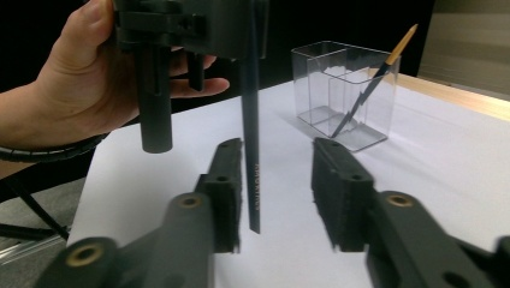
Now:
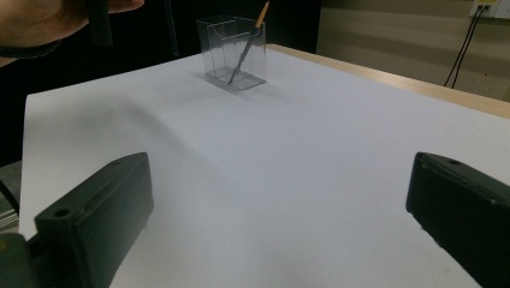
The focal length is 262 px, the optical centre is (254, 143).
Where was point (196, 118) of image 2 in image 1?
[287, 200]
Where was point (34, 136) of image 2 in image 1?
[91, 198]
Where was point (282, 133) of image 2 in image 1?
hidden
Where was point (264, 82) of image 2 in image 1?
[385, 138]
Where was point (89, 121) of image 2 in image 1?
[151, 183]
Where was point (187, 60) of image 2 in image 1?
[271, 92]
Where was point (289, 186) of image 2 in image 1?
out of view
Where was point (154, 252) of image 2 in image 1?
out of view
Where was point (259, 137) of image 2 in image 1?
hidden
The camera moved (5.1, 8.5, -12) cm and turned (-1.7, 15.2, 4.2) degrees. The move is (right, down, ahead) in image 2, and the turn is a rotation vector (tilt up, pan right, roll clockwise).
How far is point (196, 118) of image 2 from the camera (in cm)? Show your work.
Same point in image 1: (287, 200)
Lens distortion: small
Corrected for the turn = (287, 200) rotated by (1.7, -15.2, -4.2) degrees = (221, 192)
Shift in y = 192 - 118 = 74 px
Pixels from centre = 192 - 143 = 49 px
Depth = (focal length * move down - pixels from centre * move ahead) / shift = (262 * 8.5 - 49 * (-12)) / 74 = (2227 - (-588)) / 74 = 2815 / 74 = 38.0 cm
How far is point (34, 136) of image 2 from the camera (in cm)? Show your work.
Same point in image 1: (91, 198)
Lens distortion: small
Corrected for the turn = (91, 198) rotated by (1.7, -15.2, -4.2) degrees = (-20, 220)
Shift in y = 220 - 136 = 84 px
Pixels from centre = 220 - 143 = 77 px
Depth = (focal length * move down - pixels from centre * move ahead) / shift = (262 * 8.5 - 77 * (-12)) / 84 = (2227 - (-924)) / 84 = 3151 / 84 = 37.5 cm
